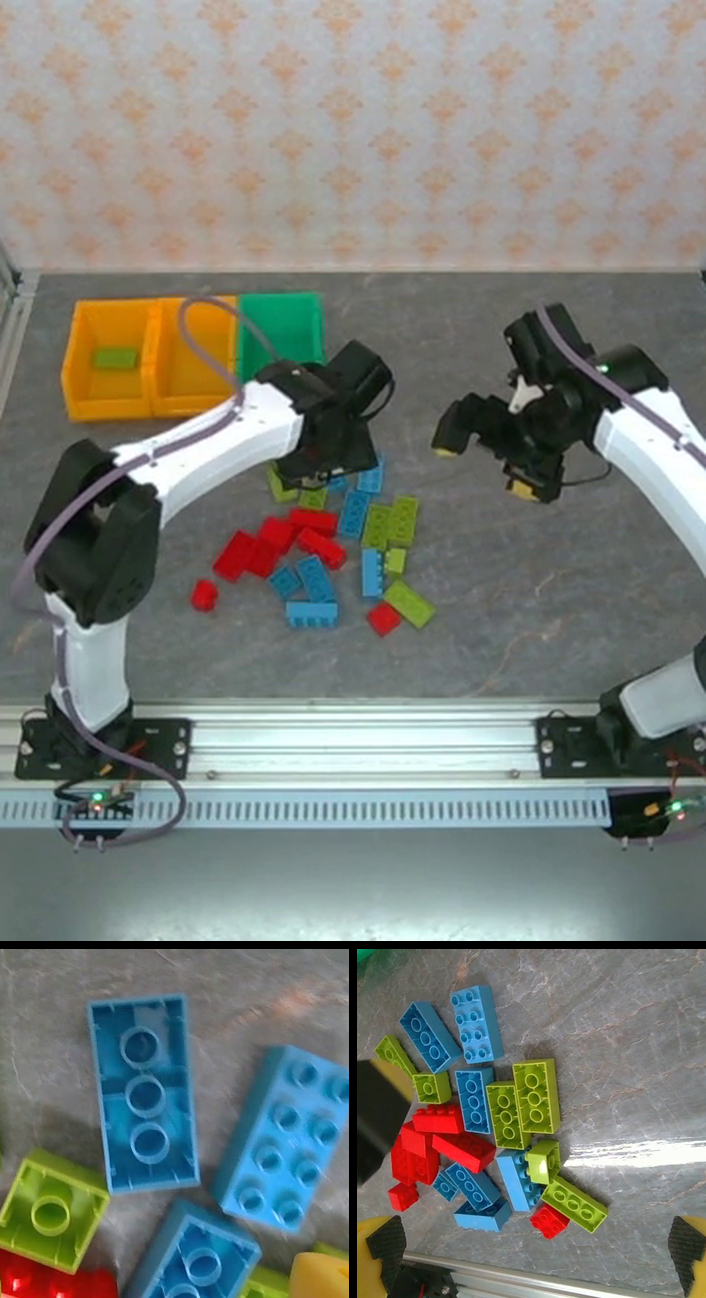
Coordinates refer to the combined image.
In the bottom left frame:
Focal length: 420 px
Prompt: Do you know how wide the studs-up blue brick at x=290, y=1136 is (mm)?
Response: About 36 millimetres.

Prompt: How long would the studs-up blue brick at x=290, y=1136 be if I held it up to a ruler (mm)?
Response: About 64 millimetres.

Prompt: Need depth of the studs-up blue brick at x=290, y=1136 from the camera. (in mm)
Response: About 150 millimetres.

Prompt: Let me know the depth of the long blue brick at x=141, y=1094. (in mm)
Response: About 142 millimetres.

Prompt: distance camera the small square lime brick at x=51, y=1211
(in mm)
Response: About 149 millimetres.

